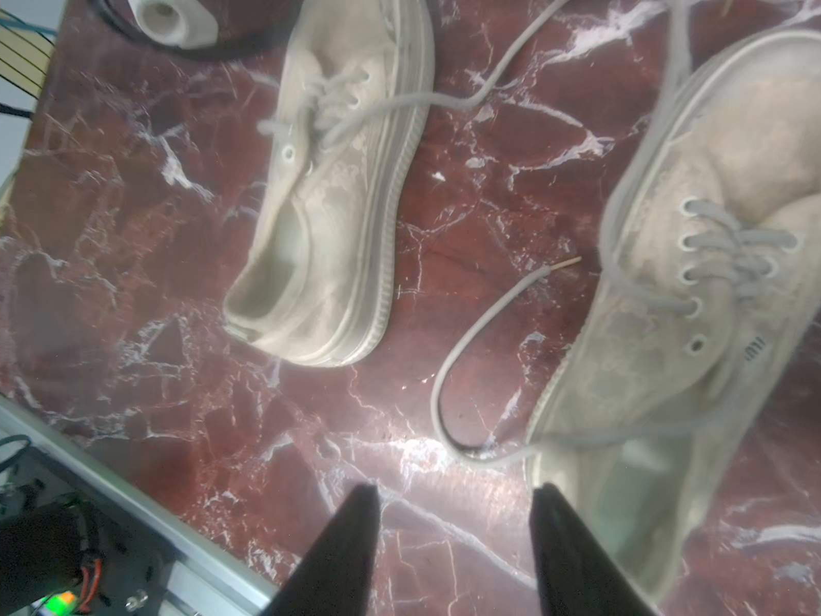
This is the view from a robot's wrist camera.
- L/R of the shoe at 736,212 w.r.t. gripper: right
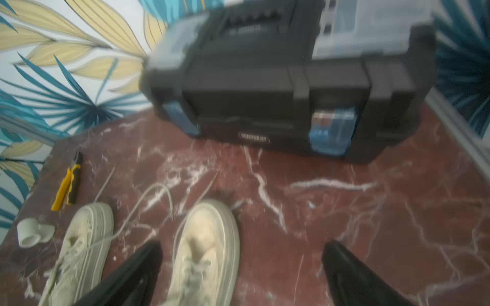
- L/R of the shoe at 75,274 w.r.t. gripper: left
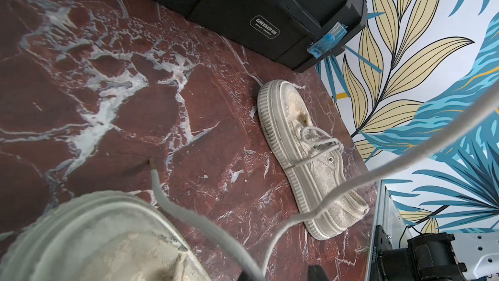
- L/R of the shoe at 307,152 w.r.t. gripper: right
